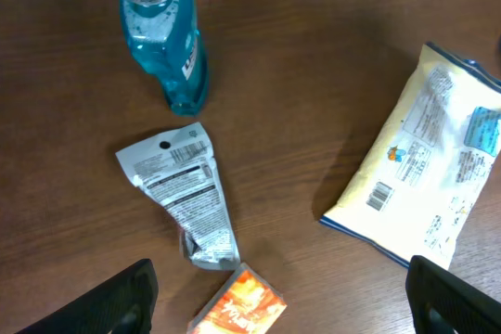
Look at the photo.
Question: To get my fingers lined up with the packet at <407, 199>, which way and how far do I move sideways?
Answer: Right: 4.8 inches.

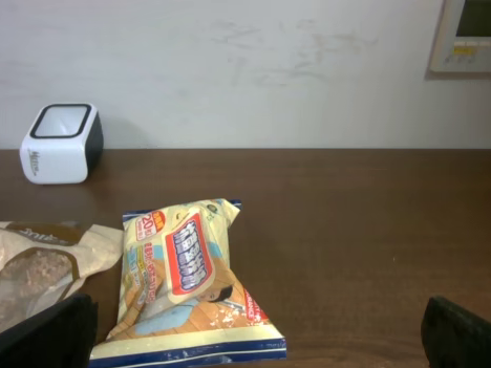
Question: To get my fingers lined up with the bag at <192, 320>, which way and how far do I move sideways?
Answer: Left: 1.8 inches.

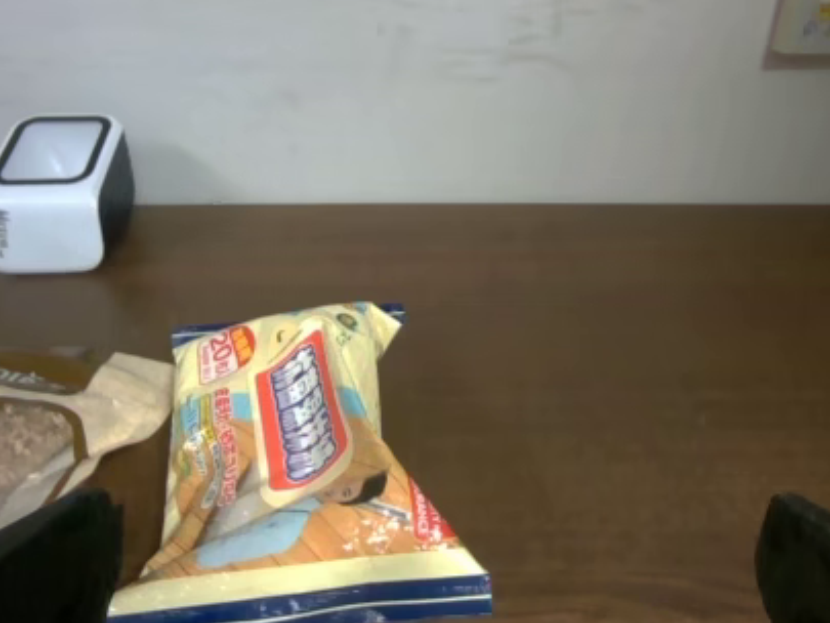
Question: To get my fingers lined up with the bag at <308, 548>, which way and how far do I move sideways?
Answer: Left: 1.8 inches.

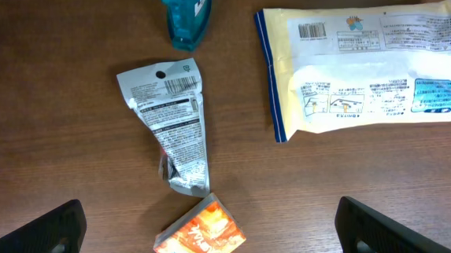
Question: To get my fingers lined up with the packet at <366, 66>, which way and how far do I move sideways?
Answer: Right: 5.8 inches.

